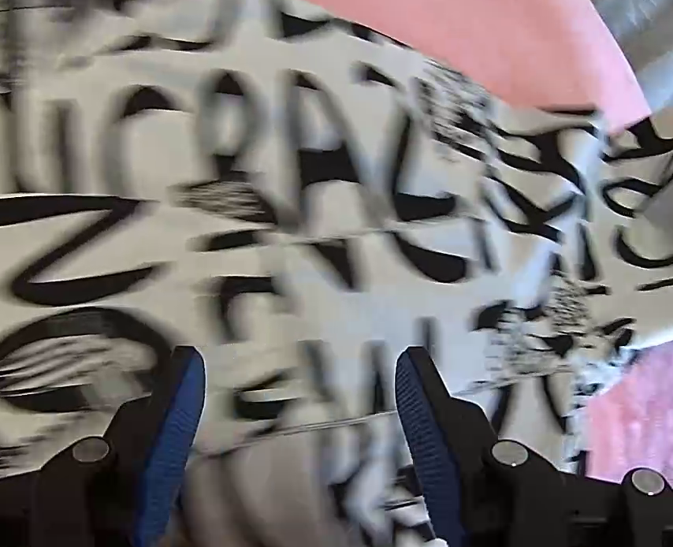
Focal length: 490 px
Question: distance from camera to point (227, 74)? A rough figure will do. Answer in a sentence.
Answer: The camera sees point (227, 74) at a depth of 299 mm.

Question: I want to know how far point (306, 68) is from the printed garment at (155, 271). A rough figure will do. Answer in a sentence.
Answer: Point (306, 68) and the printed garment at (155, 271) are 171 mm apart.

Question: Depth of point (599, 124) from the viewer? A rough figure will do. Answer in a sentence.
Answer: From the viewpoint of this photo, point (599, 124) is 369 mm away.

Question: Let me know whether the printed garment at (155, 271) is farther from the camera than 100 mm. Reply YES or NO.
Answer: YES

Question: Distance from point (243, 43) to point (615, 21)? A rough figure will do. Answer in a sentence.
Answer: The actual distance between point (615, 21) and point (243, 43) is close to 937 mm.

